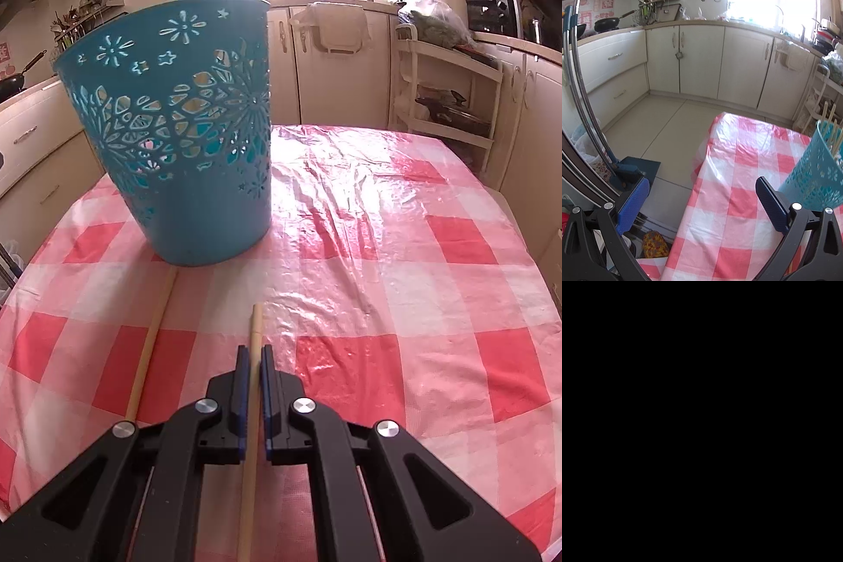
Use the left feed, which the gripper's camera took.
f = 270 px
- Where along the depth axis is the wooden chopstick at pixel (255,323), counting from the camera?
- Approximately 5.6 inches.
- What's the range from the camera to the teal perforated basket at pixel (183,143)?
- The camera is 4.2 inches from the teal perforated basket at pixel (183,143).
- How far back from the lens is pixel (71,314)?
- Depth: 6.0 inches.
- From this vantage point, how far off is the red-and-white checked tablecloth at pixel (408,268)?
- The camera is 6.5 inches from the red-and-white checked tablecloth at pixel (408,268).
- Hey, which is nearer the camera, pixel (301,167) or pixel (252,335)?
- Pixel (252,335), it seems.
